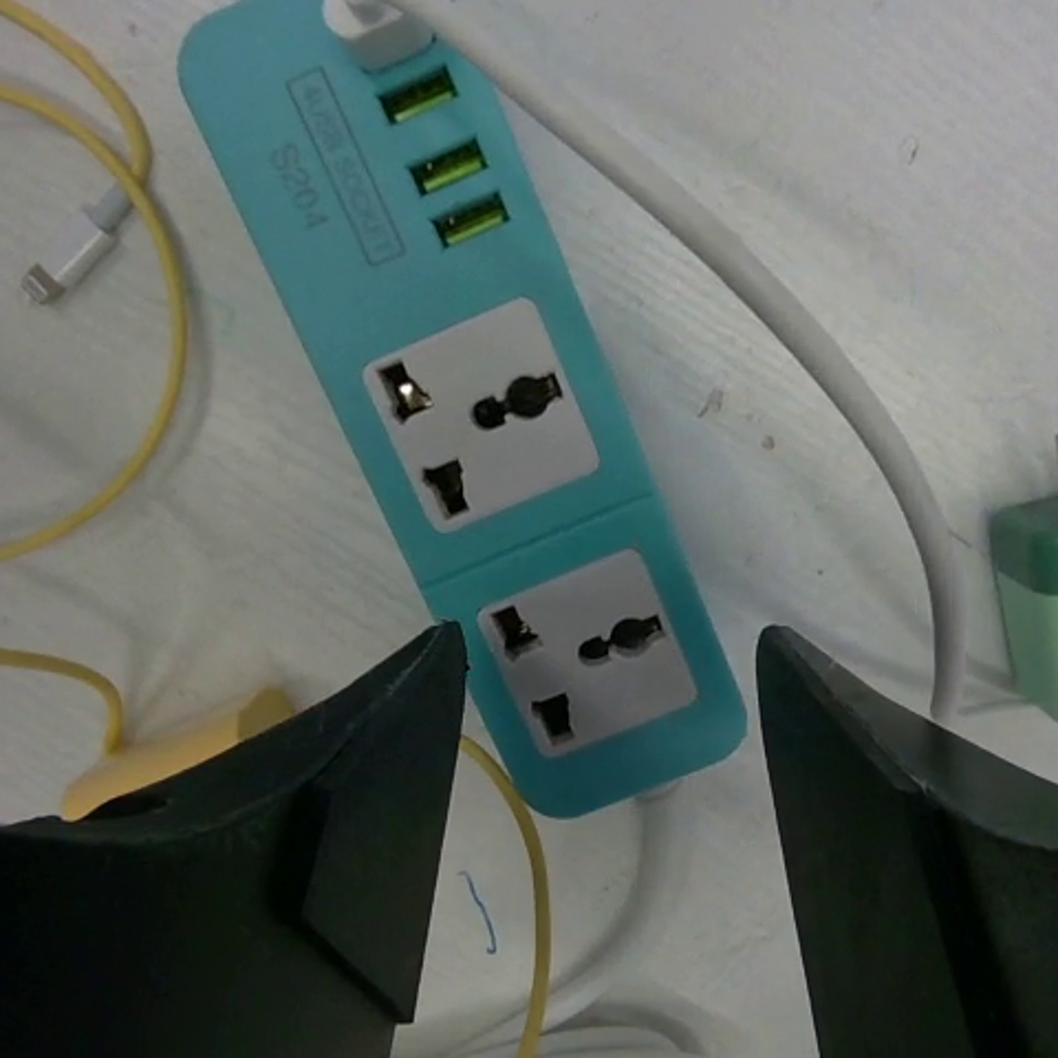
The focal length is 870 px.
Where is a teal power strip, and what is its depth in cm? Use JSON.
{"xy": [382, 188], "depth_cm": 14.7}
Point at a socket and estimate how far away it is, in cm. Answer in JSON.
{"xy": [483, 424], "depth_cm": 15.6}
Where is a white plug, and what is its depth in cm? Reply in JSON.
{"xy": [382, 34], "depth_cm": 13.1}
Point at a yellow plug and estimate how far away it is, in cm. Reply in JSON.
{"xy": [146, 761], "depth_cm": 18.0}
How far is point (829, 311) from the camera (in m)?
0.183
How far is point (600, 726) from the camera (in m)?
0.169
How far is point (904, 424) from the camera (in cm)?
18.9
